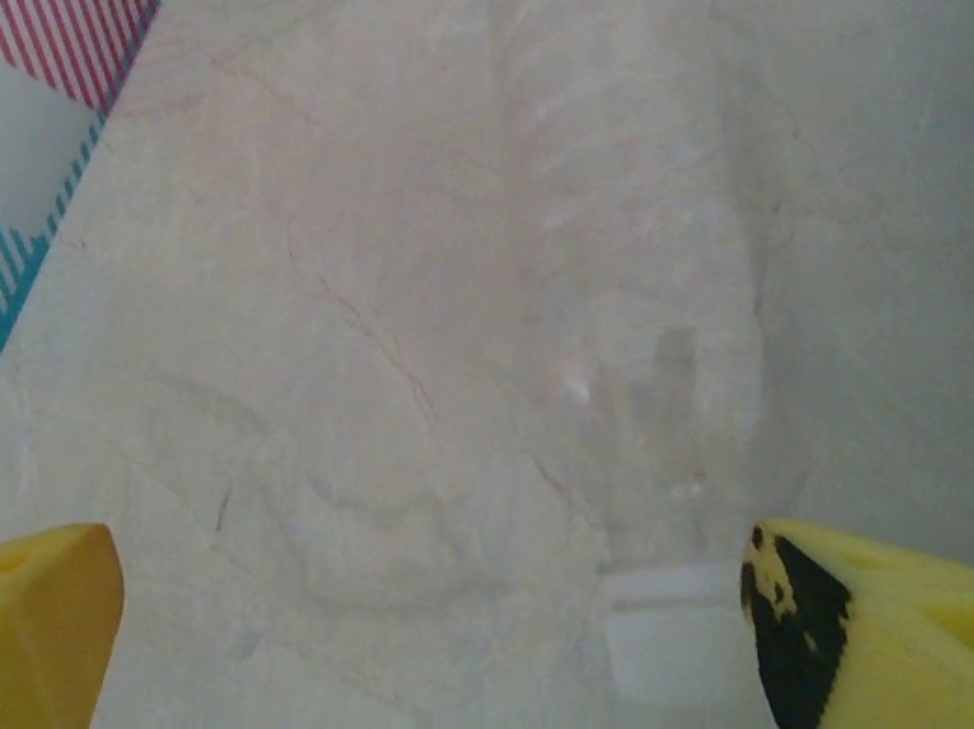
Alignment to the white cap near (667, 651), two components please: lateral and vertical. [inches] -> Correction is 1.3 inches right and 0.8 inches down.
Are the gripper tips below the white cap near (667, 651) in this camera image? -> No.
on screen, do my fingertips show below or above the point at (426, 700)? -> In the picture, the fingertips are above the point at (426, 700).
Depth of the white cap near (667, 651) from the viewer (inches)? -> Depth: 4.1 inches.
